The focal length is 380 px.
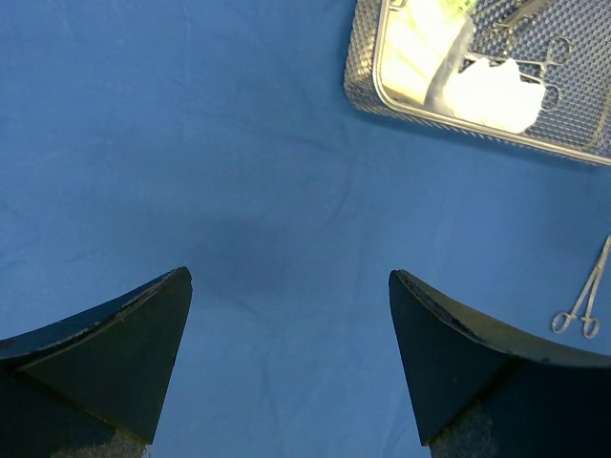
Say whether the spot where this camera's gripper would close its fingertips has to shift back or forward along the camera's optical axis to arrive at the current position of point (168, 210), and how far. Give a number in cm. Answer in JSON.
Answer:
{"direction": "forward", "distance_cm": 15.4}

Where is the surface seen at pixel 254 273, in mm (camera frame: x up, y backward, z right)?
(-36, -338, -44)

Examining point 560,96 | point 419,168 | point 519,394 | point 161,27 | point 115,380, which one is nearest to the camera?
point 519,394

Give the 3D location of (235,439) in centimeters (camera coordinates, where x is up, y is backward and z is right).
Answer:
(-20.7, -37.4, -6.8)

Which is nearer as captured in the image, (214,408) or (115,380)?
(115,380)

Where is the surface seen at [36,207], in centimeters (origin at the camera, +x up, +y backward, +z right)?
(1.9, -27.5, -19.7)

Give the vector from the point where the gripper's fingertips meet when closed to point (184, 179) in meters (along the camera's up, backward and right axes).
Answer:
(0.060, -0.152, -0.090)

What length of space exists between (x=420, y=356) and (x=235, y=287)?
0.800ft

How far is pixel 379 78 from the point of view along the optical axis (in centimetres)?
26.3

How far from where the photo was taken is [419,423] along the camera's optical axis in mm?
113

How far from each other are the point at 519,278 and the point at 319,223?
265mm

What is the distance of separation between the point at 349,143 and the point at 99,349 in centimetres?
28.9

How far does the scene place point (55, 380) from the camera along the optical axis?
69mm

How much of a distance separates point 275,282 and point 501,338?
27.6cm

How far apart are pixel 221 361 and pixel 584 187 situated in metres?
0.453

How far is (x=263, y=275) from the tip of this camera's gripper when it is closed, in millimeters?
196

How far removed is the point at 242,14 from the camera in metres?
0.286

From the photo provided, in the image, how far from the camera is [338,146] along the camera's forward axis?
0.334 m

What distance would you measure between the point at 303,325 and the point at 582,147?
36.9 cm

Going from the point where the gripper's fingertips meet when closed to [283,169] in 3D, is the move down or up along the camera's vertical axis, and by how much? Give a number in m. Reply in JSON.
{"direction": "up", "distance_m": 0.072}

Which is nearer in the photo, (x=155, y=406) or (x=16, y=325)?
(x=155, y=406)

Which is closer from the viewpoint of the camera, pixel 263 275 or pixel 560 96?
pixel 263 275

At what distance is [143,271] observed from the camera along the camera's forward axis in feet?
1.013

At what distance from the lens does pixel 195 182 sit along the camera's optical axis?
1.000 ft

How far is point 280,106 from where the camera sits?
31.1 centimetres

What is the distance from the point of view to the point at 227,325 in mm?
342

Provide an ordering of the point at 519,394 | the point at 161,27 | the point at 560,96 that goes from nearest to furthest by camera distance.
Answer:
the point at 519,394
the point at 161,27
the point at 560,96
